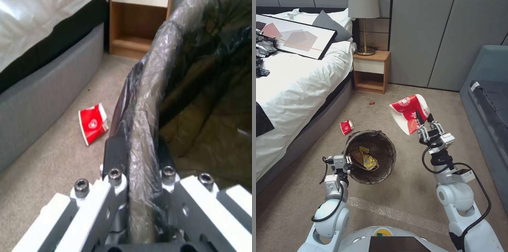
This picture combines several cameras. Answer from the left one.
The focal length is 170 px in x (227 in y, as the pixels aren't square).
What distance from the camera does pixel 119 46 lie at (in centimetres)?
127.3

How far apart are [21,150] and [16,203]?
6.02 inches

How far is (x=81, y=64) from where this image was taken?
0.791m

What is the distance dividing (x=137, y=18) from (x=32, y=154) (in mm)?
1198

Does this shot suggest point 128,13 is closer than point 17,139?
No

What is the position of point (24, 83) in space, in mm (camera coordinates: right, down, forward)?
(-310, -97, 502)

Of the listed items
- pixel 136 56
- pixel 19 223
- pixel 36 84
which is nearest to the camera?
pixel 19 223

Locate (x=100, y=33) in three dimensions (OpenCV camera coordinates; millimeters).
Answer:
(-145, -393, 965)

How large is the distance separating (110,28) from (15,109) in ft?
2.913

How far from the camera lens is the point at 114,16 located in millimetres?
1215

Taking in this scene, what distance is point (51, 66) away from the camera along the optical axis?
60.0 centimetres

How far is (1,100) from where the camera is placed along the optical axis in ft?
1.449

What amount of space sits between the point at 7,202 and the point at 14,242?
9.7 cm

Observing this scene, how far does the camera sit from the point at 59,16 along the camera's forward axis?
57.5 centimetres

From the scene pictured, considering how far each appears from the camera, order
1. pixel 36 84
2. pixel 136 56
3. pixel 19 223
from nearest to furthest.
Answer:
pixel 19 223 < pixel 36 84 < pixel 136 56

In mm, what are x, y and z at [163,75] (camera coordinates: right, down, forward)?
(27, -27, 126)

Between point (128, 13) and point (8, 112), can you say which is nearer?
point (8, 112)

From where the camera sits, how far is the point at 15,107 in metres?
0.487

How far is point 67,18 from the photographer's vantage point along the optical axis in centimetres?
65.4

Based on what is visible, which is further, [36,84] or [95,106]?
[95,106]

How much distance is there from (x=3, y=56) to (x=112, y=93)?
0.523 m

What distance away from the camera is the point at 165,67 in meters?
0.128

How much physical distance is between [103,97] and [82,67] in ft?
0.476
